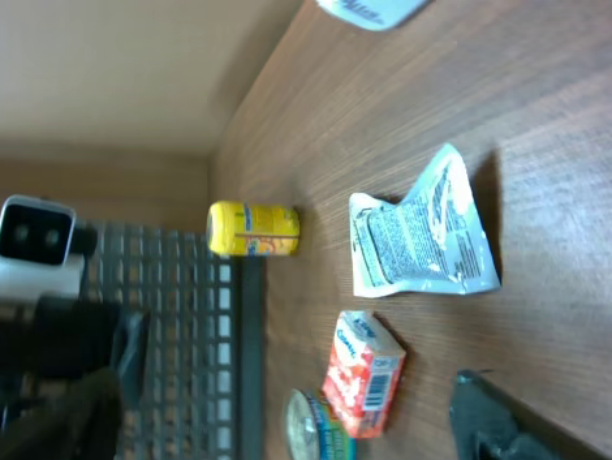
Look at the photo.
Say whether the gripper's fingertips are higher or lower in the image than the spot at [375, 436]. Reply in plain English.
The gripper's fingertips are higher in the image.

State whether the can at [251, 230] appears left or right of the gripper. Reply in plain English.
The can at [251, 230]? left.

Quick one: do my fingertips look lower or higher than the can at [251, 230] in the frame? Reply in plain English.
The fingertips are lower in the frame.

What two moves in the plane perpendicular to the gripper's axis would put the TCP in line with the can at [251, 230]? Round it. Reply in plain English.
The gripper should go 4 cm left and 11 cm down.

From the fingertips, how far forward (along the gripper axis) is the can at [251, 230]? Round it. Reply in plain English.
Close to 32 cm.

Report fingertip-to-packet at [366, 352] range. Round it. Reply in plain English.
It's 19 cm.

